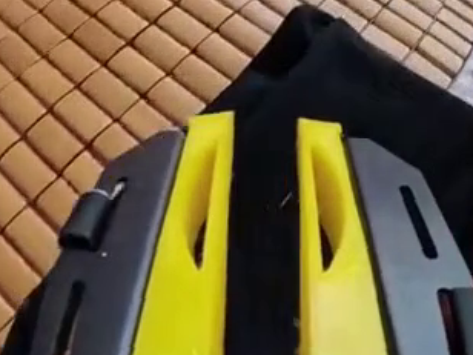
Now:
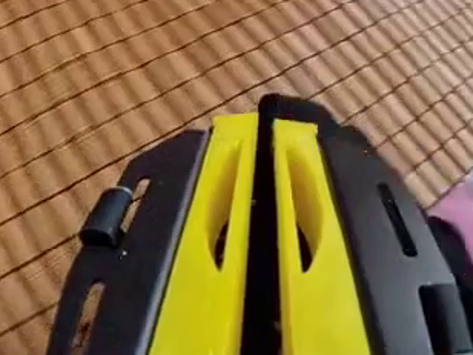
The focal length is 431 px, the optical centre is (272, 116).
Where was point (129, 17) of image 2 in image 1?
out of view
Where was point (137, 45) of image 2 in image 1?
out of view
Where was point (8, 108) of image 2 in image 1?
out of view
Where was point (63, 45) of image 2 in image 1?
out of view
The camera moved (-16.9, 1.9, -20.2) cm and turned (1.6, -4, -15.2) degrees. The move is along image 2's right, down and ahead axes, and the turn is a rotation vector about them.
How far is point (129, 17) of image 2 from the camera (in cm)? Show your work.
Same point in image 1: out of view, so can't triangulate
Estimated depth ~ 50.5 cm
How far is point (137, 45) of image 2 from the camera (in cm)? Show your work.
Same point in image 1: out of view, so can't triangulate
Estimated depth ~ 48.8 cm
